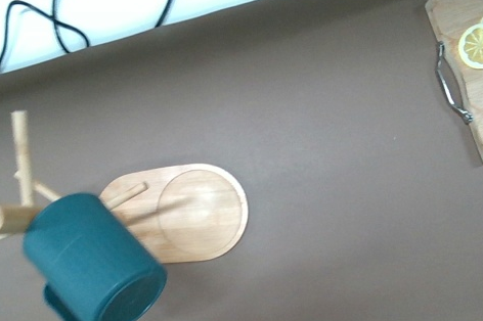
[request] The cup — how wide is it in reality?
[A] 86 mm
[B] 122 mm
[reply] [B]
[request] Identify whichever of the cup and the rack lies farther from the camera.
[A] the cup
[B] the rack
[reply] [B]
